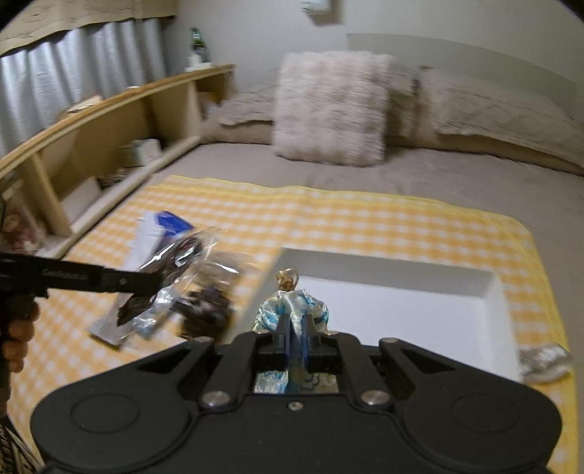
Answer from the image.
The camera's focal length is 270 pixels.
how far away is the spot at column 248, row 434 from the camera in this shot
It's about 45 mm away.
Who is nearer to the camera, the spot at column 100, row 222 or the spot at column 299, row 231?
That's the spot at column 299, row 231.
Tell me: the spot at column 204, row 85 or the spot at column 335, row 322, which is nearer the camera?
The spot at column 335, row 322 is in front.
